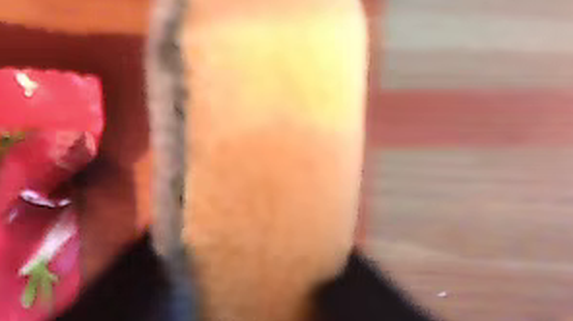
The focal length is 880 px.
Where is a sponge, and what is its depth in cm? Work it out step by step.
Location: (256, 49)
Opposite edges: (153, 205), (357, 205)
Span in pixels = 357 - 153 = 204 px
Real span: about 2.4 cm
Distance from the camera = focal length * real span / span in pixels = 880 * 2.4 / 204 = 10.4 cm
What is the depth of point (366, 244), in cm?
16.6
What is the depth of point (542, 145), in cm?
16.0
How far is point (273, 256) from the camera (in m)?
0.103
